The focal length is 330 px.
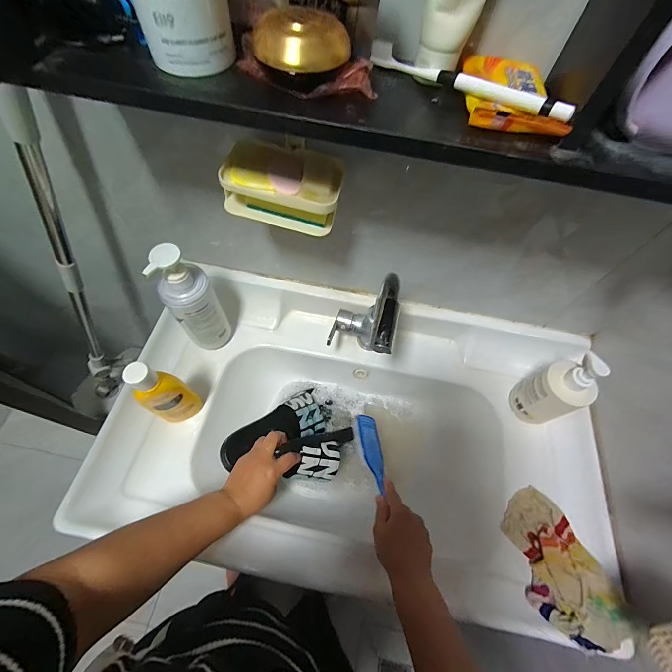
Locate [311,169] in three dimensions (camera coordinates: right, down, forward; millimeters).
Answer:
(-29, -194, 380)

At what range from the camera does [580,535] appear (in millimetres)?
503

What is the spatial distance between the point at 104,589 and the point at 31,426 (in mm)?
1515

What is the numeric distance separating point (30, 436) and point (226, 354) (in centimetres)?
132.1

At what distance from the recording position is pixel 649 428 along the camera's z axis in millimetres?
487

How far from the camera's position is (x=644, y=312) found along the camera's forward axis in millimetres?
515

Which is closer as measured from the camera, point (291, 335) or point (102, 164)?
point (102, 164)

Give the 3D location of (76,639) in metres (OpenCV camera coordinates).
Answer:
(-0.212, 0.248, 0.266)

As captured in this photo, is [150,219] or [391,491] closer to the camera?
[391,491]

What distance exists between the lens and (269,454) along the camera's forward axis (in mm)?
497

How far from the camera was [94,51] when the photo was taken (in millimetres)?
284

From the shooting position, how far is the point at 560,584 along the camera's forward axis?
459 mm

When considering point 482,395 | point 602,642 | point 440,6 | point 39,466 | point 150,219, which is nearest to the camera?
point 440,6

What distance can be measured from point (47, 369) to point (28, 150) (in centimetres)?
146.9

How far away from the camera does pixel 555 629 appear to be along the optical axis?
44.2 cm

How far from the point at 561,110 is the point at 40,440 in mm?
1898

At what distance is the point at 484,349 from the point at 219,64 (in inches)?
23.58

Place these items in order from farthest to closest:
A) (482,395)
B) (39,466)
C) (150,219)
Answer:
(39,466) → (482,395) → (150,219)

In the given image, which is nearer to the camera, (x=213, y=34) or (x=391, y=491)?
(x=213, y=34)

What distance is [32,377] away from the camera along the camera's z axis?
1.456 meters

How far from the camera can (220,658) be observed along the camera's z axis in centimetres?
33.9

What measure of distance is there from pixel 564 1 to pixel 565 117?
4.24 inches

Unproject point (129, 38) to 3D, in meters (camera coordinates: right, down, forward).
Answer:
(-0.185, -0.266, 0.292)
